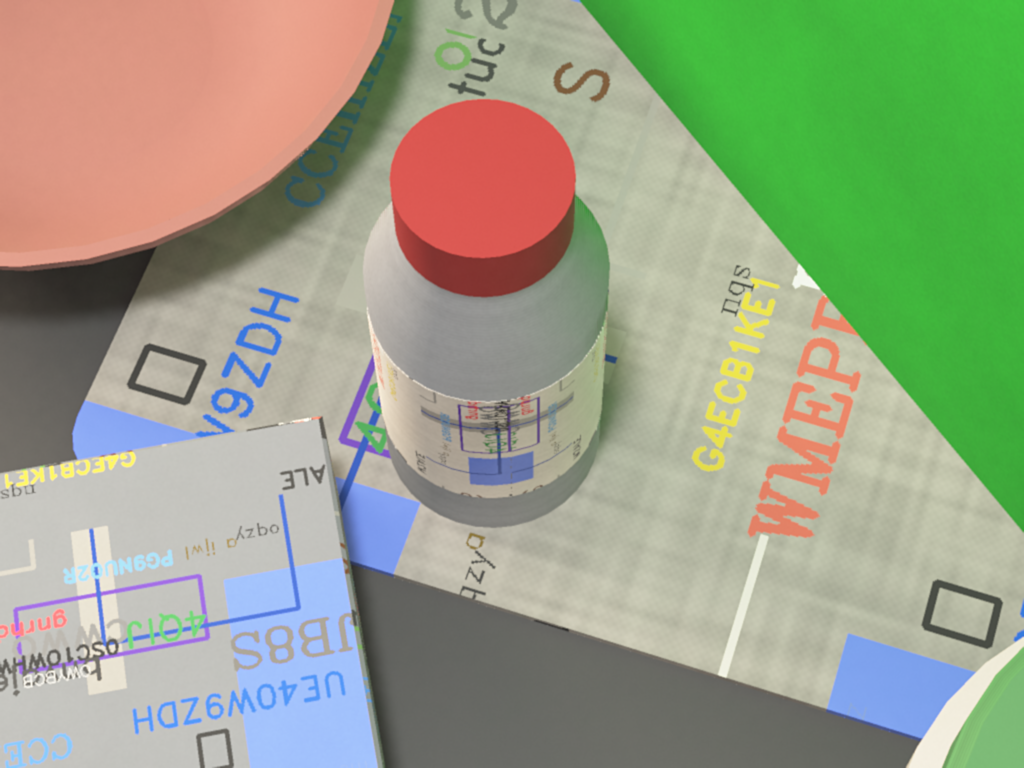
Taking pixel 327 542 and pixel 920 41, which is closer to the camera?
pixel 920 41

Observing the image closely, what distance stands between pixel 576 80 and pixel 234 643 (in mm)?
157

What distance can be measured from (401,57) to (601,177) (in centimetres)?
5.3

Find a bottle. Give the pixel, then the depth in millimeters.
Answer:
(488, 315), 353 millimeters

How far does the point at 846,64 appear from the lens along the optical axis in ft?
1.249

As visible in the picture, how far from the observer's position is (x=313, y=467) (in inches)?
15.38

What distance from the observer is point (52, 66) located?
18.31 inches

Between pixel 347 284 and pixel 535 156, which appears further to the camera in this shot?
pixel 347 284

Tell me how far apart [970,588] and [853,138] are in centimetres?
9.1

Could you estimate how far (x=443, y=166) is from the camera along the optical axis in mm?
345

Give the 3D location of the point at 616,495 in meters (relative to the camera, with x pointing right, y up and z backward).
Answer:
(0.021, -0.022, -0.423)

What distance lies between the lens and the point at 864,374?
435 mm

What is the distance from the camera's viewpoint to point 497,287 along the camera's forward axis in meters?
0.347

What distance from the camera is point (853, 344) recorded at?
43.8 centimetres

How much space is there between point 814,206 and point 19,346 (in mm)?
165

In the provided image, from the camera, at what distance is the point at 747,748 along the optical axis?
0.402m

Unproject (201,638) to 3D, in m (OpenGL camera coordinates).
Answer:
(-0.055, -0.045, -0.376)

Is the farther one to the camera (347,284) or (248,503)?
(347,284)
